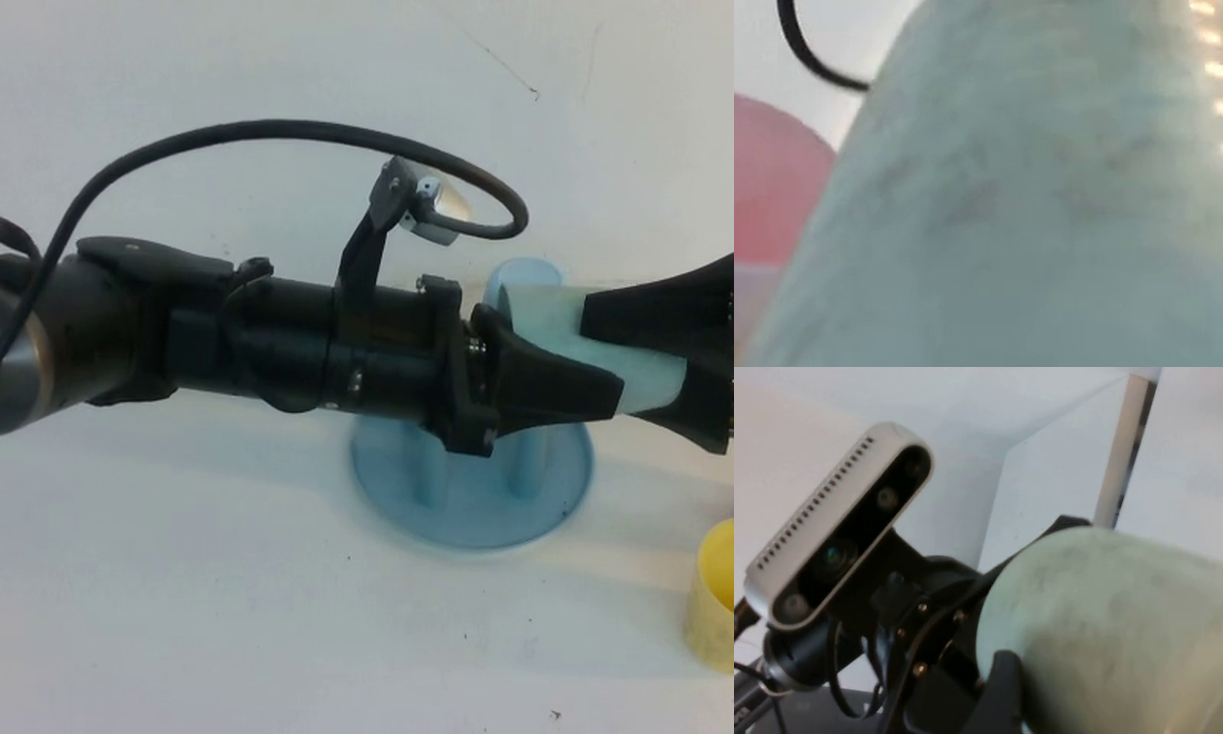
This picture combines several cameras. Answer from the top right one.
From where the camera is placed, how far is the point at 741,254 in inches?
15.43

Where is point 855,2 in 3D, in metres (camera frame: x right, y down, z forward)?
(-0.076, -0.111, 0.662)

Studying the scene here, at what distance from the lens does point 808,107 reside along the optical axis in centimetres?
55.5

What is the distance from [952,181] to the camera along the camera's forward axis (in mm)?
97

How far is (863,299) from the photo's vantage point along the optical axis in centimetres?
9.0

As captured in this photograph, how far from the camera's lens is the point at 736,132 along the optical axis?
1.249ft

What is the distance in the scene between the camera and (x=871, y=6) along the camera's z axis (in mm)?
666

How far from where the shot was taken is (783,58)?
58.0cm

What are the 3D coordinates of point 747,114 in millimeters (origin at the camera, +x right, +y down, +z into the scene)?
(-81, -24, 377)

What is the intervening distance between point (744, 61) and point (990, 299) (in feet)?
1.64

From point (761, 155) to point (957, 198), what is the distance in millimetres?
301

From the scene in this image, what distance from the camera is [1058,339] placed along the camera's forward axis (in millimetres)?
76

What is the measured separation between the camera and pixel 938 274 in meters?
0.09

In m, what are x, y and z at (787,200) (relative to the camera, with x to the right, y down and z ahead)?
(-0.068, 0.006, 0.387)
